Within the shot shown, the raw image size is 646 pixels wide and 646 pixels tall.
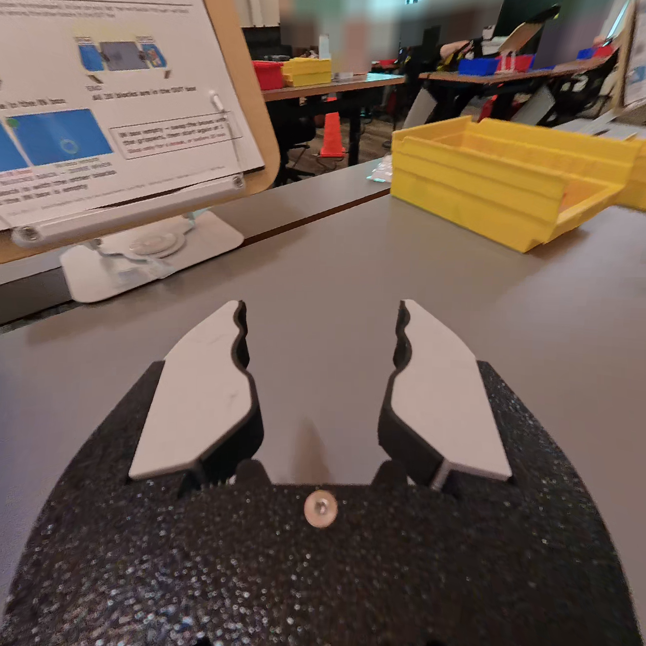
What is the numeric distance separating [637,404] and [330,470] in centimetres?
25.8

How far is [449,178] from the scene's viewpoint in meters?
0.413

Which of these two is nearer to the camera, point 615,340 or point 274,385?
point 274,385

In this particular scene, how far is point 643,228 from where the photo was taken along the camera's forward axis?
42.4 centimetres

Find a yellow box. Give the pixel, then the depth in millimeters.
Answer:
[489, 181], 368 millimeters

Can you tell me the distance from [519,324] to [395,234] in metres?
0.219

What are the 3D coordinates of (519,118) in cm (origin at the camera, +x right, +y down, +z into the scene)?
(235.9, -244.8, 324.6)

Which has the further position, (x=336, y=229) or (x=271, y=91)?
(x=271, y=91)

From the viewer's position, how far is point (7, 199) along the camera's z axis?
223 millimetres

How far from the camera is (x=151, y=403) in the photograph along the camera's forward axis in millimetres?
73

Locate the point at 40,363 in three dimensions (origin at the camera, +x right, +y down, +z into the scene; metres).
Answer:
(-0.274, 0.040, 0.263)

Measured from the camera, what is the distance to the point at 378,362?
0.258 meters

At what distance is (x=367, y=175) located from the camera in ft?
2.012

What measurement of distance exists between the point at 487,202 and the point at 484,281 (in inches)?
5.12

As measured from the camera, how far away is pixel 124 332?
0.291 metres

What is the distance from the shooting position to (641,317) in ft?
0.959

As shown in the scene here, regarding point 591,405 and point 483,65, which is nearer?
point 591,405

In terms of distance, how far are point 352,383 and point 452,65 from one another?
13.685ft
